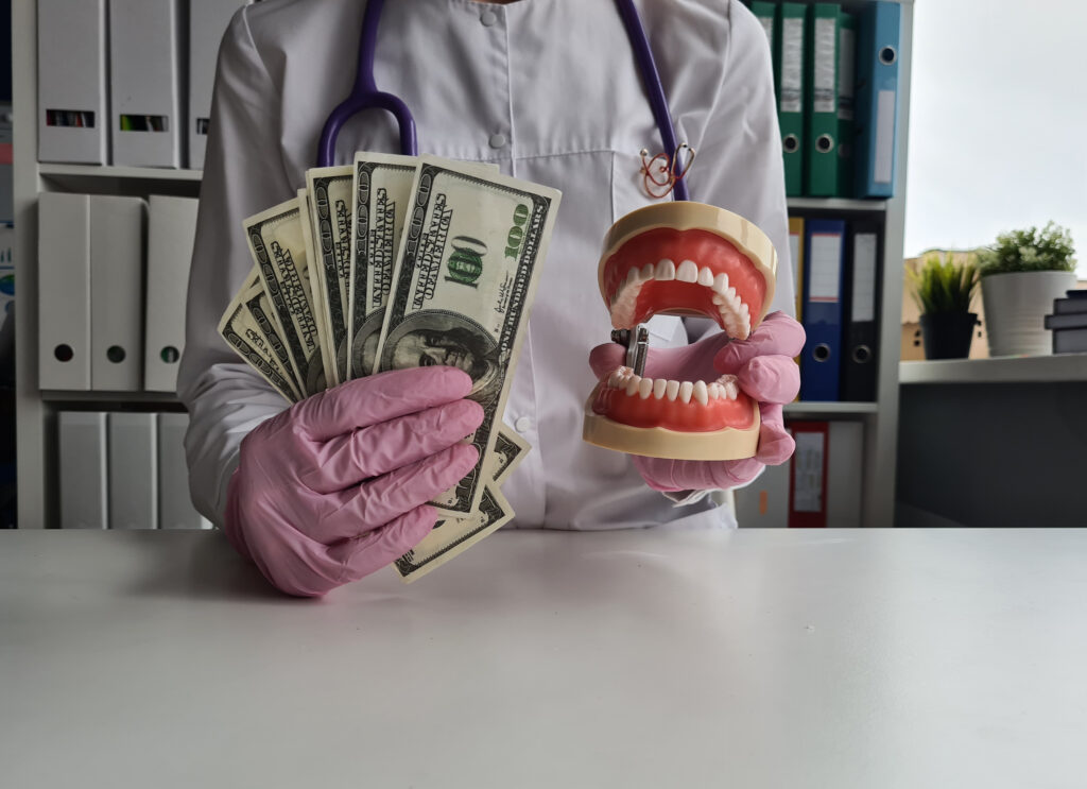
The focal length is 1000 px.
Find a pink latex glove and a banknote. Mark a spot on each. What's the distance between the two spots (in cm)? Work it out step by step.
Pink latex glove: at (349, 477), depth ≈ 45.3 cm
Banknote: at (468, 290), depth ≈ 45.8 cm
Offset in the image plane ≈ 10.1 cm
Depth offset = 45.8 - 45.3 = 0.5 cm
Total distance = √(offset in the image plane² + depth offset²) = √(10.1² + 0.5²) = 10.1 cm
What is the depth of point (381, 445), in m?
0.448
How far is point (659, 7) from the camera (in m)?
0.669
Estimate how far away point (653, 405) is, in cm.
44.0
